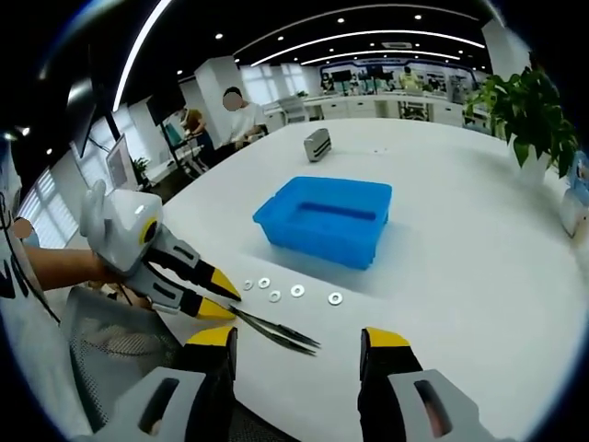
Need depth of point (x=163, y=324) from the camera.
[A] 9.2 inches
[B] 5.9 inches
A
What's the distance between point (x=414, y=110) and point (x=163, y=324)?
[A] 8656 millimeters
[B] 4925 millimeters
B
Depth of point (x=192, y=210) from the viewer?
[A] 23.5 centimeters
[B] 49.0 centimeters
B
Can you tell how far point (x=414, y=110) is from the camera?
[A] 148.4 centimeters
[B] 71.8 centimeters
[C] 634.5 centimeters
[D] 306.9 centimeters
D
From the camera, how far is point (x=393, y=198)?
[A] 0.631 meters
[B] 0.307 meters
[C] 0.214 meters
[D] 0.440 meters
B
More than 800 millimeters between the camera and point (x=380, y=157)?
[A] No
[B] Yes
A
